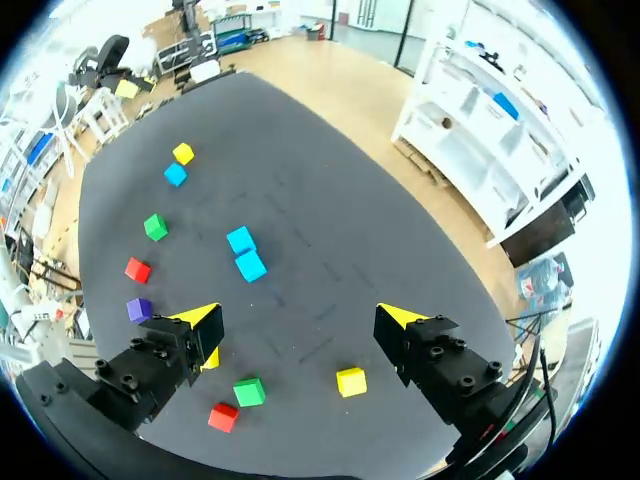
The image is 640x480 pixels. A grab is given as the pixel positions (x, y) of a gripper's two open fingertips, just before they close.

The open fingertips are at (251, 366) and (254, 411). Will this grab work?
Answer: Yes

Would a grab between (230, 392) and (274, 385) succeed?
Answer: Yes

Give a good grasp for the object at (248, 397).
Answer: [[233, 392], [271, 386]]

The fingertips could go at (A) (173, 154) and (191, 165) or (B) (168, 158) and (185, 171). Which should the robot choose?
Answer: A

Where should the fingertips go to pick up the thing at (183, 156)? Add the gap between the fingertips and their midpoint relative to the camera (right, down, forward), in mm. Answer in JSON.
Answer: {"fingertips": [[171, 166], [198, 146]], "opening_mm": 74, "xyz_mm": [-263, -165, 380]}

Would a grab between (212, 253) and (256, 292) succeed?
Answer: No

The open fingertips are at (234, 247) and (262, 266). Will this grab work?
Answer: No

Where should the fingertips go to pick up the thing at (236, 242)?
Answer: [[231, 264], [264, 248]]

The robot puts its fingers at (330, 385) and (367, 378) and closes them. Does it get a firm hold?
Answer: Yes

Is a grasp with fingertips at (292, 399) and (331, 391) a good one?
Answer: No

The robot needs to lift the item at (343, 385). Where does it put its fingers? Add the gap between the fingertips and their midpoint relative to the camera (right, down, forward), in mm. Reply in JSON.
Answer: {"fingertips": [[329, 384], [367, 375]], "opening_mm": 52, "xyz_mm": [56, 195, 226]}

